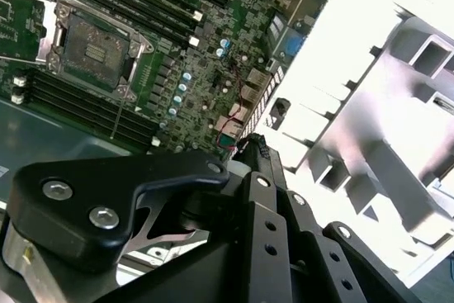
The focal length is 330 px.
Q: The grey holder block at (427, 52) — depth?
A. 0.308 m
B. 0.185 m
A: A.
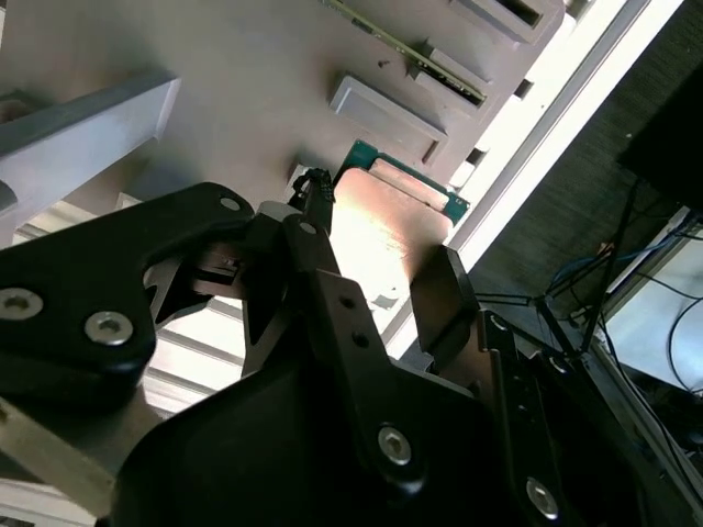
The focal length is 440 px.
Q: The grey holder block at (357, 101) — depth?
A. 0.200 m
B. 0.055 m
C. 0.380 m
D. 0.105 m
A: A.
